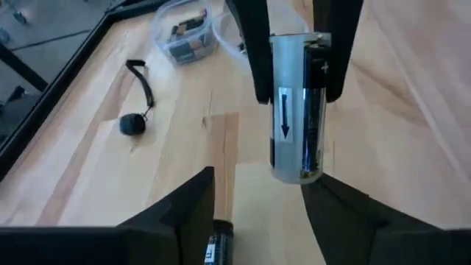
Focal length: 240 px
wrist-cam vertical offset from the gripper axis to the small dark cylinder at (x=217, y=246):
0.087 metres down
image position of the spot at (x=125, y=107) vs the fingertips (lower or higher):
Higher
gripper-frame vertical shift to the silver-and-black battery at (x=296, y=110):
0.037 metres up
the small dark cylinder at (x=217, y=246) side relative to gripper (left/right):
Left
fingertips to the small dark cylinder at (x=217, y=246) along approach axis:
0.045 metres
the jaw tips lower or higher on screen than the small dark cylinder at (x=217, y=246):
Higher
